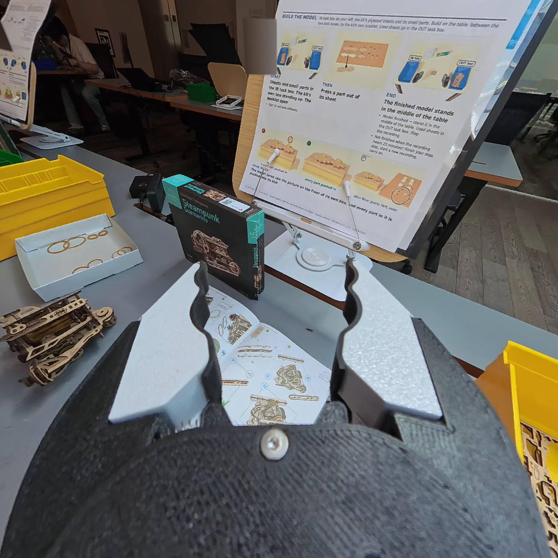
Input: Where along the depth axis is point <111, 119>, counting from the camera? Measure in m. No need to be exact. Answer in JSON.
Output: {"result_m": 3.5}
Input: What's the depth to point <535, 203>? Measure in m. No need to be exact. Answer in JSON.
Output: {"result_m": 2.8}
Input: camera distance: point <519, 209> less than point <330, 345>? Answer in JSON.
Output: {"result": false}
Input: Point <545, 141> and point <544, 5>: which one is nearer to the camera? Answer in JSON.
Output: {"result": "point <544, 5>"}
Input: Give an estimate of the distance between point <545, 141> and point <111, 119>. Measure in m. No need to be exact. Answer in JSON.
Output: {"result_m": 7.1}
Input: How far away does point <424, 173> sit from the point where this was shot? Measure in m. No need to be exact. Answer in JSON.
Output: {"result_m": 0.3}
Input: Tell me the distance between point <535, 203> and point <544, 5>. Measure in m. No need to be exact. Answer in JSON.
Output: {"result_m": 3.8}
